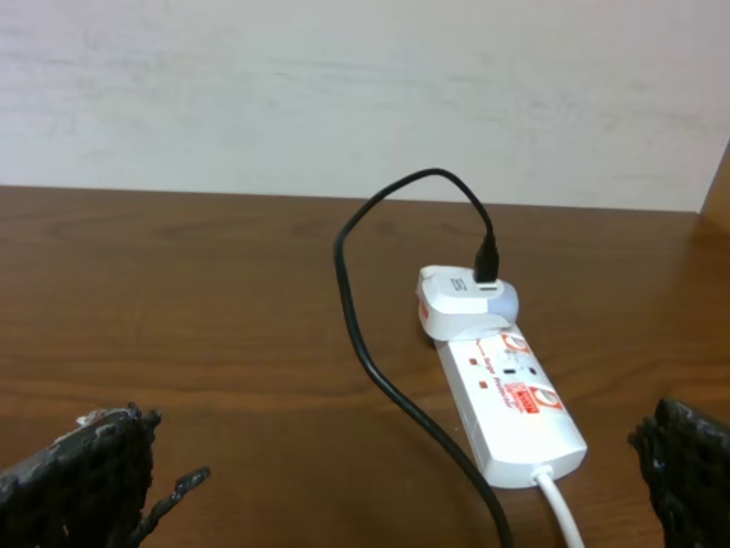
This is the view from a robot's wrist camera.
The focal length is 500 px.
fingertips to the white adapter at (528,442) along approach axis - 14.6 cm
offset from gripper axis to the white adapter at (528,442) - 8.1 cm to the right, 13.6 cm down
